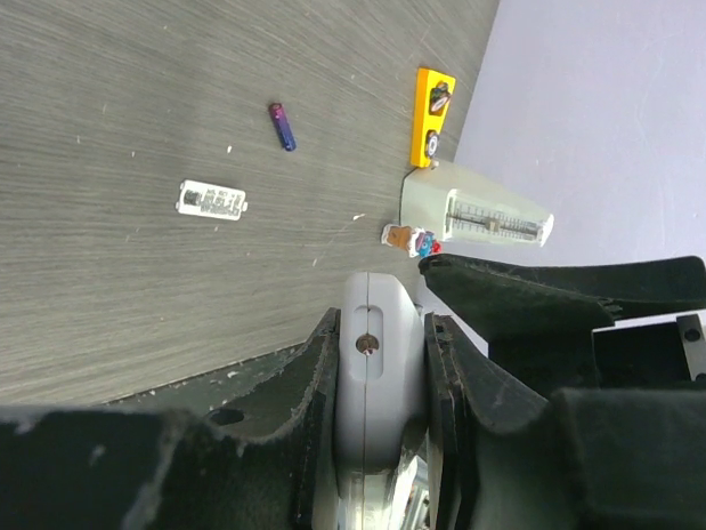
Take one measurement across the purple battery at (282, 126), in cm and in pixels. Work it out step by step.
Physical size ≈ 4.2 cm
Endpoints: (273, 103), (291, 150)
Size in the image = √((291 - 273)² + (150 - 103)²) = 50 px
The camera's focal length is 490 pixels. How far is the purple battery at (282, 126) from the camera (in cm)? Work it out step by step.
Depth = focal length · physical size / size in the image = 490 · 4.2 / 50 = 41.2 cm
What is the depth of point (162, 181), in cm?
32.7
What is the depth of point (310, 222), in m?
0.503
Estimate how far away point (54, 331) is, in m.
0.290
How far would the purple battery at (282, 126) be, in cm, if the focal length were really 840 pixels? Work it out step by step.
Depth = focal length · physical size / size in the image = 840 · 4.2 / 50 = 70.6 cm
